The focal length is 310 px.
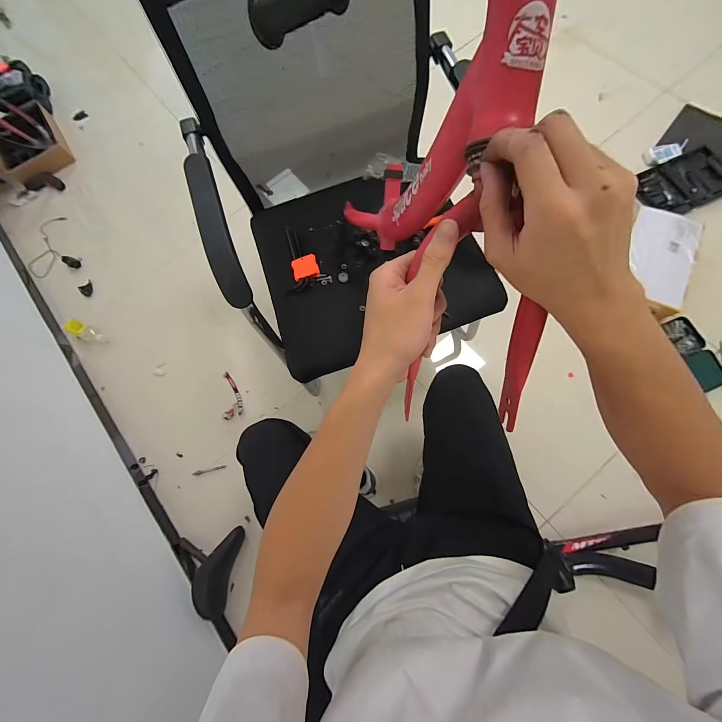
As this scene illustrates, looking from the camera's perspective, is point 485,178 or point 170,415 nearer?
point 485,178

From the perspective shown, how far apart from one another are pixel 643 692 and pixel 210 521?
3.488 feet

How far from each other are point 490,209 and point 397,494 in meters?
0.907

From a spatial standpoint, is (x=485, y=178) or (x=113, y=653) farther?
(x=113, y=653)

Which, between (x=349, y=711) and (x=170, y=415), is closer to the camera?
(x=349, y=711)

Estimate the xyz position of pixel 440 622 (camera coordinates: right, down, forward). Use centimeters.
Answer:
(9.6, 31.7, 37.6)

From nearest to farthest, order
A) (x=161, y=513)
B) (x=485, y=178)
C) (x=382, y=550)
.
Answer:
(x=485, y=178), (x=382, y=550), (x=161, y=513)

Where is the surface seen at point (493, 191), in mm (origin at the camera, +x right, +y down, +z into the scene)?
(91, -117, 214)

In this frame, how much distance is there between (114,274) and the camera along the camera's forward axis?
1.335 metres

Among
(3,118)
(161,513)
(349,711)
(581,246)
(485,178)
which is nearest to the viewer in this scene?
(581,246)

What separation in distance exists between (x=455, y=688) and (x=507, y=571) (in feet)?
0.614

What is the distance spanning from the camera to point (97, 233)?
1.405 m

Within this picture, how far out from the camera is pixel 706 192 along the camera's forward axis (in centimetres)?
113.7

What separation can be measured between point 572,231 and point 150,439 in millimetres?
1302

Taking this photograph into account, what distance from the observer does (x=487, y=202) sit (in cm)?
21.9

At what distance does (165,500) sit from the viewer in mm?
1012

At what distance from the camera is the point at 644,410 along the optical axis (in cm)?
25.4

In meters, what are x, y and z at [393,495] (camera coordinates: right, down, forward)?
(0.100, 0.418, 0.965)

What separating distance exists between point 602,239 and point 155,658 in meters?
1.111

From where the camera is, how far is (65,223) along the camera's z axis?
1448 mm

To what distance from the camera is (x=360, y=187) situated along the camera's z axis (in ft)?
2.403

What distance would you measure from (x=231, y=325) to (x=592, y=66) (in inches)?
75.89

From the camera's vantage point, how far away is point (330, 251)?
701 mm
